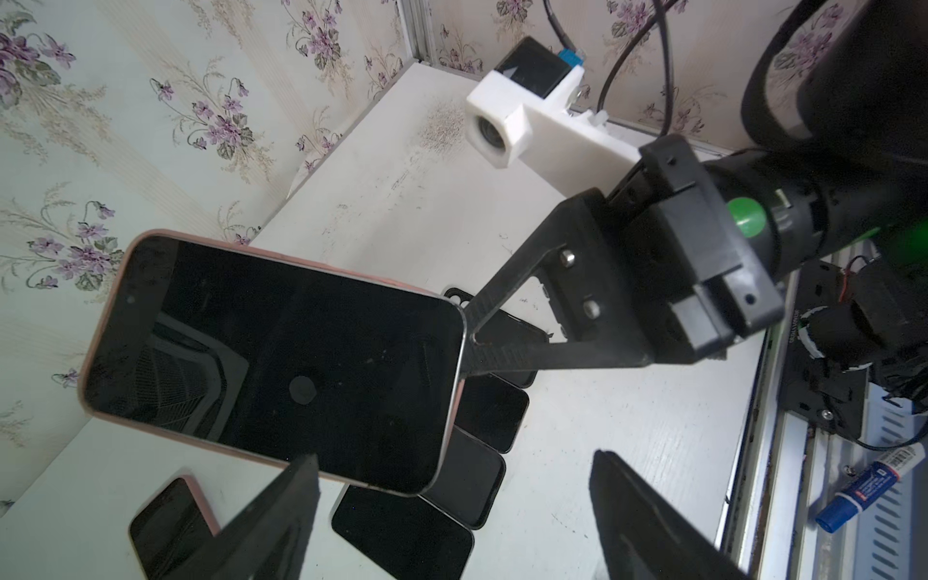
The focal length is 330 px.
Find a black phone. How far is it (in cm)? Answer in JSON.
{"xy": [253, 351], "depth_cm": 13.0}
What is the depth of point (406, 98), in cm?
64.8
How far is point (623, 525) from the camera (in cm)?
8.0
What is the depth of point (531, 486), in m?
0.35
